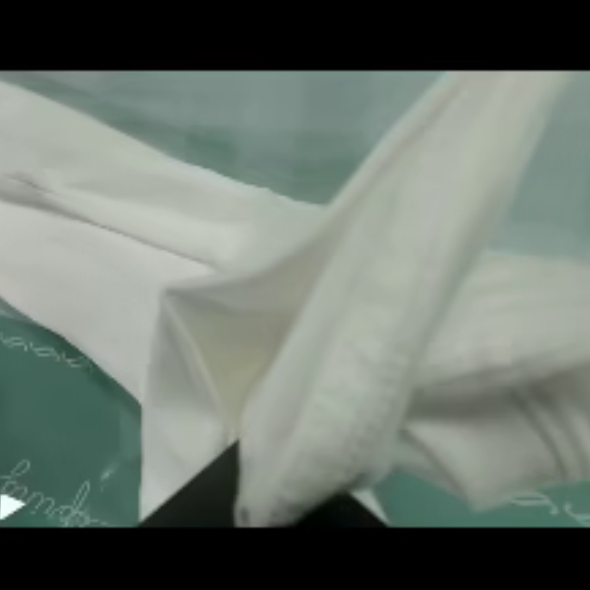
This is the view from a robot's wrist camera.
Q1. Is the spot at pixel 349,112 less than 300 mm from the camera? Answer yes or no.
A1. no

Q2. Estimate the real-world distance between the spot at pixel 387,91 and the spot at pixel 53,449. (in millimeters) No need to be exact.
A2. 343 mm

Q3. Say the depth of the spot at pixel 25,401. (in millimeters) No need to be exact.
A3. 467 mm

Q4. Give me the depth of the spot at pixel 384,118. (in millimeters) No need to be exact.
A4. 349 mm

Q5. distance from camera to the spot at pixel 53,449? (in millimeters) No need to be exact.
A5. 457 mm

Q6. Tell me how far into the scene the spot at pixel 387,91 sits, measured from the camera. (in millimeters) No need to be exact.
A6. 349 mm

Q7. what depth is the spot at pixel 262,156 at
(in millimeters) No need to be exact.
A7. 383 mm

